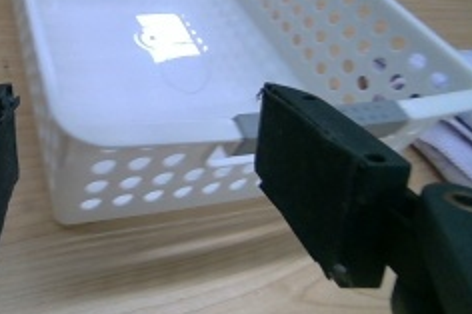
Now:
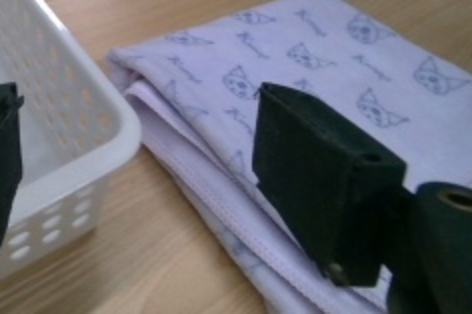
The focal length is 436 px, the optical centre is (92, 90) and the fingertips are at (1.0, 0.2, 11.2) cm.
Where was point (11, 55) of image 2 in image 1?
[294, 30]
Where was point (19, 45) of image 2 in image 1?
[317, 21]
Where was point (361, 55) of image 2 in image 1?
out of view
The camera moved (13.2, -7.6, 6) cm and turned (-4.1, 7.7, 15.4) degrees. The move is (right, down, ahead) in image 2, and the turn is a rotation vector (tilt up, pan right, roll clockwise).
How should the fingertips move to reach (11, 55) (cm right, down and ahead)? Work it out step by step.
Same point in image 1: (294, 30)
Lens distortion: small
With the camera's turn undone = (294, 30) rotated by (4.1, -7.7, -15.4) degrees = (204, -41)
Disparity in x = 204 - 11 = 193 px
Pixels from centre = 204 - 92 = 112 px
Depth = (focal length · move right - pixels from centre · move ahead) / disparity = (436 · 13.2 - 112 · 6) / 193 = (5755.2 - 672) / 193 = 5083.2 / 193 = 26.3 cm
Right of the camera = (x - centre x) · depth / focal length = (11 - 92) · 26.3 / 436 = -4.9 cm
Down from the camera = (y - centre y) · depth / focal length = (55 - 90) · 26.3 / 436 = -2.1 cm
From the fingertips = (right, down, depth) - fingertips = (-4.9, -2.1, 26.3) - (1.0, 0.2, 11.2) = (-5.9, -2.3, 15.1) cm
Would closing now pinch that exact spot? no
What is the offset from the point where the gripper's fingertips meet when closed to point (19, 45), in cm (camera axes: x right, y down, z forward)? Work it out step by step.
Same point in image 1: (317, 21)
Lens distortion: small
With the camera's turn undone = (317, 21) rotated by (4.1, -7.7, -15.4) degrees = (222, -54)
Disparity in x = 222 - 19 = 203 px
Pixels from centre = 222 - 92 = 130 px
Depth = (focal length · move right - pixels from centre · move ahead) / disparity = (436 · 13.2 - 130 · 6) / 203 = (5755.2 - 780) / 203 = 4975.2 / 203 = 24.5 cm
Right of the camera = (x - centre x) · depth / focal length = (19 - 92) · 24.5 / 436 = -4.1 cm
Down from the camera = (y - centre y) · depth / focal length = (45 - 90) · 24.5 / 436 = -2.5 cm
From the fingertips = (right, down, depth) - fingertips = (-4.1, -2.5, 24.5) - (1.0, 0.2, 11.2) = (-5.1, -2.7, 13.3) cm
Would closing now pinch that exact spot? no
